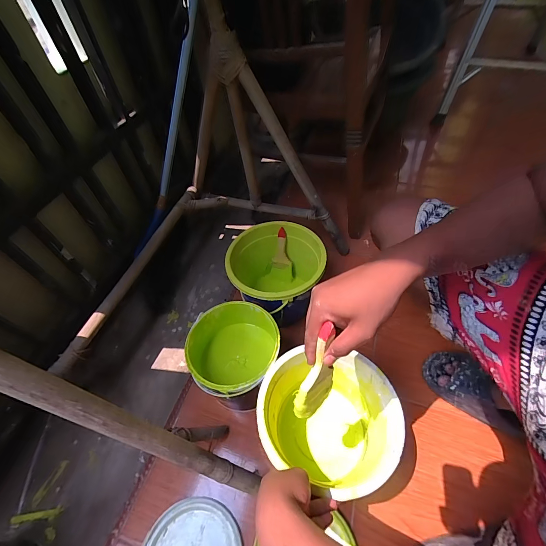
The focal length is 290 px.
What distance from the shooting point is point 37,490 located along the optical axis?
65.7 cm

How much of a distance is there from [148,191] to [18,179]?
1.243 ft

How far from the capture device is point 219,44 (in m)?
0.587

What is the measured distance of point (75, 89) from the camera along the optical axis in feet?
2.290

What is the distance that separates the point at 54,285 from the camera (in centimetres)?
70.2

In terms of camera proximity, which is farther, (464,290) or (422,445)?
(422,445)

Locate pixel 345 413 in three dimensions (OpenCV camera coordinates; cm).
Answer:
(15.6, 30.1, 63.5)

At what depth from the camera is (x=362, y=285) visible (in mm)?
319

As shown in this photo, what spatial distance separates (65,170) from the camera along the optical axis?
2.258ft

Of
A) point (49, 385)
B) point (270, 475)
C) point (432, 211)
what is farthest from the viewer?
point (432, 211)

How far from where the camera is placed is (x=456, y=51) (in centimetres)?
183.0

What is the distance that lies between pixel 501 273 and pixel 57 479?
96.9 centimetres

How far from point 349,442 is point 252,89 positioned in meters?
0.791

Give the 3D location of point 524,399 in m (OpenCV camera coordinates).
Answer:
(0.343, 0.172, 0.397)

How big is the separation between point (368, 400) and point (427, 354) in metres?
0.259

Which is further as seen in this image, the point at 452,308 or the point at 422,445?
the point at 422,445

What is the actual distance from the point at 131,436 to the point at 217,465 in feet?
0.520

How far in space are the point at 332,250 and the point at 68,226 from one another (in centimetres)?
70.4

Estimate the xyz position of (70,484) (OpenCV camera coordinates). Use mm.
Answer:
(-449, 470, 666)

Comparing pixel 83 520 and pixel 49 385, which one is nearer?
pixel 49 385

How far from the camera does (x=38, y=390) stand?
0.311 meters

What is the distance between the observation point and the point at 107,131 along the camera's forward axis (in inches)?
30.70

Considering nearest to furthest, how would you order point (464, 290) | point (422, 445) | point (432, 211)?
1. point (464, 290)
2. point (432, 211)
3. point (422, 445)
